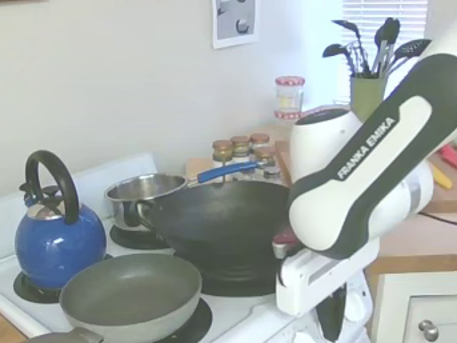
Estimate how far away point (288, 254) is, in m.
0.677
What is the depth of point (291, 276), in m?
0.678
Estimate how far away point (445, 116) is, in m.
0.432
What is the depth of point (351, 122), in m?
0.628
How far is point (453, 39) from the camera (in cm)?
43.1
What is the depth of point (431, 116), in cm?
44.0
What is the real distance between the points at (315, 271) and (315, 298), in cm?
3.8
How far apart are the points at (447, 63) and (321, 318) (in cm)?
45.6
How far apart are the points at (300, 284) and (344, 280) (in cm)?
10.3
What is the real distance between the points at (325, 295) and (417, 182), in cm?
23.0
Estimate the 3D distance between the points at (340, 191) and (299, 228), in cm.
7.0
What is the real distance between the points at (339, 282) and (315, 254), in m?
0.078
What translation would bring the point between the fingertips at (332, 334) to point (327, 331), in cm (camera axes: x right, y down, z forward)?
-1.0, -0.6, -0.7
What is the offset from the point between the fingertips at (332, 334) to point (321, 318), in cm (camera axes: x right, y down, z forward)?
-2.1, -2.8, -1.5
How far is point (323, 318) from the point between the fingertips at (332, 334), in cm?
3.9
